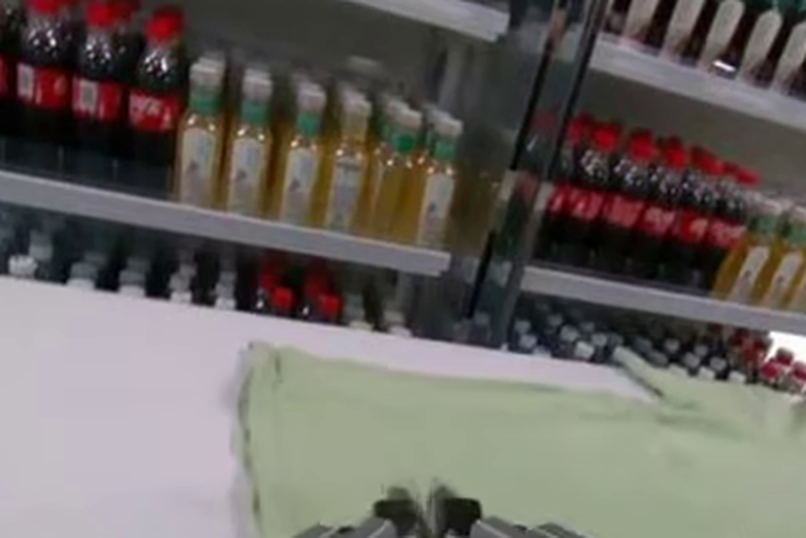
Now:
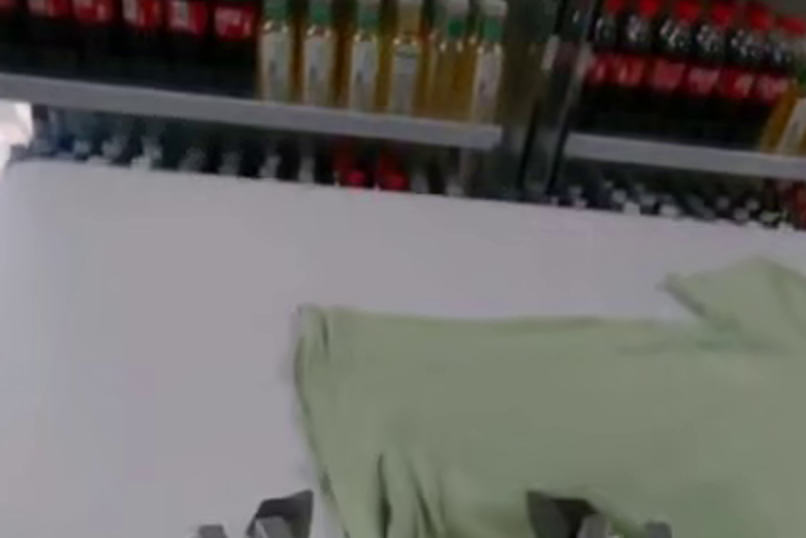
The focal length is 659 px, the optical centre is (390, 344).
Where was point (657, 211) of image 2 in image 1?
[609, 352]
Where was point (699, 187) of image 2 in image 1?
[645, 328]
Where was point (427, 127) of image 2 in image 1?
[367, 246]
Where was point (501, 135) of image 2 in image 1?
[449, 261]
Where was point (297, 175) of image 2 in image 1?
[214, 288]
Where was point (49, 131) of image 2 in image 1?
out of view
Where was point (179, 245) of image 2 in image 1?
[1, 397]
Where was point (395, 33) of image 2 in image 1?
[337, 142]
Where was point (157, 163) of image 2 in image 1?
[42, 264]
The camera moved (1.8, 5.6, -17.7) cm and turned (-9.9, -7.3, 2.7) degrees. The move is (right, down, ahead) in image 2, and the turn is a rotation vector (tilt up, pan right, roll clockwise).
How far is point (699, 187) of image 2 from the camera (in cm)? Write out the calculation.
Same point in image 1: (645, 328)
Lens distortion: small
Without the rotation = (645, 328) rotated by (9.9, 7.3, -2.7) degrees = (750, 192)
Shift in x = 750 - 699 = 51 px
Pixels from centre = 750 - 390 = 360 px
Depth = (focal length * move right - pixels from centre * move ahead) / shift = (659 * 1.8 - 360 * (-17.7)) / 51 = (1186.2 - (-6372)) / 51 = 7558.2 / 51 = 148.2 cm
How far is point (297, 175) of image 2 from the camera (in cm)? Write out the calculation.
Same point in image 1: (214, 288)
Lens distortion: small
Without the rotation = (214, 288) rotated by (9.9, 7.3, -2.7) degrees = (293, 180)
Shift in y = 180 - 175 = 5 px, too small to triangulate
Depth ≈ 126.3 cm
